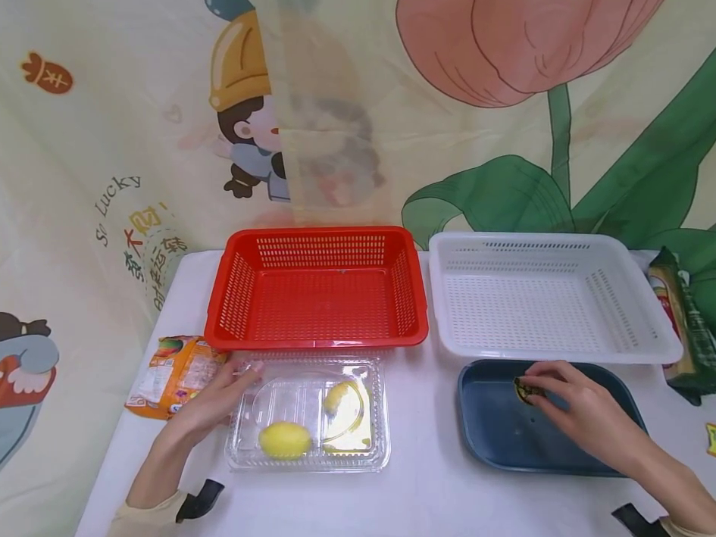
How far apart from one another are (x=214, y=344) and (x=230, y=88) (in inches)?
16.27

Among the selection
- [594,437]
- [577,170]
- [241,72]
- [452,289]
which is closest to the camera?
[594,437]

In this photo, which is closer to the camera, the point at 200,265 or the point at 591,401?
the point at 591,401

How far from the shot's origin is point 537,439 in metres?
0.532

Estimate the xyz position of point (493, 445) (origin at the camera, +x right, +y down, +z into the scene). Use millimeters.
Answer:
(199, 290, 532)

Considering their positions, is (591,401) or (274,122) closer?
(591,401)

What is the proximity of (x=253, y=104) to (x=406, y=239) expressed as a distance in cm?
35.6

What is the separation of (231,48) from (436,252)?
1.508ft

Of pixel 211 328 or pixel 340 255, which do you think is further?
pixel 340 255

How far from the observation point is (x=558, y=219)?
2.298 ft

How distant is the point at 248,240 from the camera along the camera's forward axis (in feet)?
2.190

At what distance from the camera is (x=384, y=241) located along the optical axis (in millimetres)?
706

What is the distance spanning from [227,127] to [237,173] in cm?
9.5

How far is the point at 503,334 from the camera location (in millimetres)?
652

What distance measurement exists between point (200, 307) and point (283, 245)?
20.3 cm

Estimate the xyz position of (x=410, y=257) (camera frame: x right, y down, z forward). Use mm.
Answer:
(94, -21, 640)

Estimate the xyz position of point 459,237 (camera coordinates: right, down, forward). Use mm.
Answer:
(192, -66, 683)

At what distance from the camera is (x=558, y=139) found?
0.544 meters

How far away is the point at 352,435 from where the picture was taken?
51.9cm

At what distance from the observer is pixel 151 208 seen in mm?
730

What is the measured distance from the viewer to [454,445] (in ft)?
1.760

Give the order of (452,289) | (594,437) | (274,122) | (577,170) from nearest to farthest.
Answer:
(594,437), (274,122), (577,170), (452,289)

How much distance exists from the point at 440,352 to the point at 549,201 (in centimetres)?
36.5
